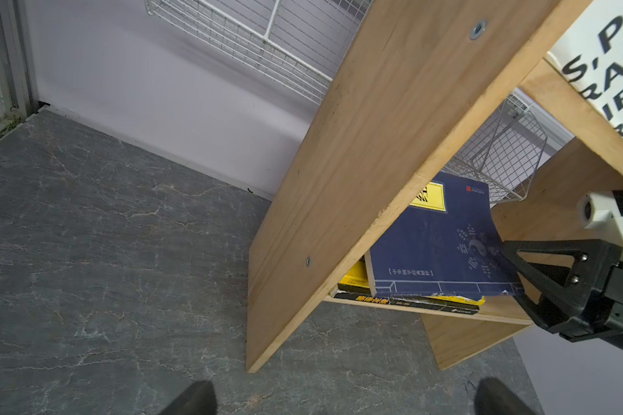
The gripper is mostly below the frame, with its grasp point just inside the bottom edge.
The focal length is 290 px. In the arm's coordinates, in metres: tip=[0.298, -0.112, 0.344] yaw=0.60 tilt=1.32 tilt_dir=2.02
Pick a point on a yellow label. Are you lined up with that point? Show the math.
Yellow label: pixel (431, 197)
Where the gripper would land if lowered vertically: below the image
Offset right in the image ≈ 0.136 m
Offset up in the image ≈ 0.222 m
Image right, in the arm's axes = (cos(yaw), sin(yaw)) = (cos(0.60), sin(0.60)) = (0.825, 0.565)
Image up, in the arm's axes = (-sin(yaw), cos(yaw)) = (-0.565, 0.825)
Move = offset right * image right + offset up * image up = 0.136 * (0.825, 0.565) + 0.222 * (-0.565, 0.825) = (-0.013, 0.260) m
Goal = tip + move = (0.298, -0.112) + (-0.013, 0.260) = (0.285, 0.148) m
Distance to move = sqrt((-0.013)^2 + 0.260^2) = 0.260 m
Lined up (within 0.02 m)? 0.260 >= 0.02, so no
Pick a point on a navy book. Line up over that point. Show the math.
Navy book: pixel (437, 255)
Where the gripper would land if lowered vertically: below the image
Offset right in the image ≈ 0.141 m
Offset up in the image ≈ 0.159 m
Image right, in the arm's axes = (cos(yaw), sin(yaw)) = (cos(0.60), sin(0.60)) = (0.825, 0.565)
Image up, in the arm's axes = (-sin(yaw), cos(yaw)) = (-0.565, 0.825)
Move = offset right * image right + offset up * image up = 0.141 * (0.825, 0.565) + 0.159 * (-0.565, 0.825) = (0.026, 0.211) m
Goal = tip + move = (0.298, -0.112) + (0.026, 0.211) = (0.324, 0.099) m
Distance to move = sqrt(0.026^2 + 0.211^2) = 0.213 m
Already lined up (within 0.02 m)? 0.213 >= 0.02, so no
